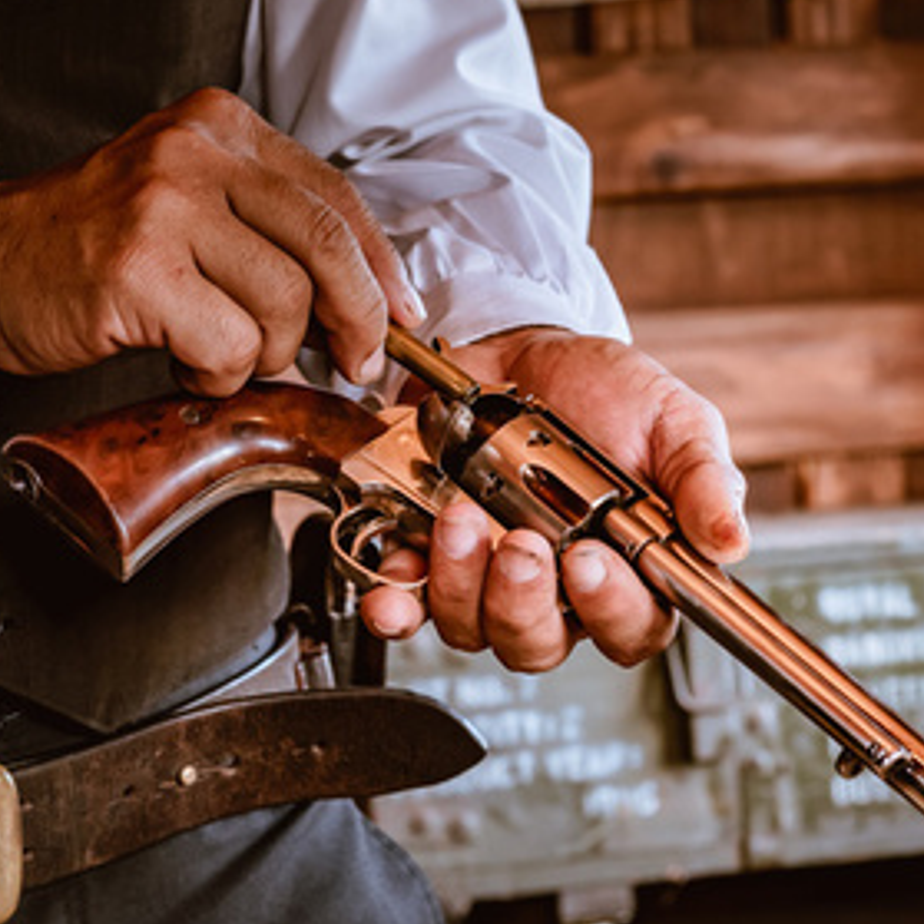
Confirm or deny: the revolver wooden grip at (183, 465) is wider than 6.3cm. Write 1 for yes and 0 for no.
0
How far back from the lens is the revolver wooden grip at (183, 465)? [centimetres]
Somewhere near 80.1cm.
Work out how long the revolver wooden grip at (183, 465) is. [centimetres]
About 11.2cm.
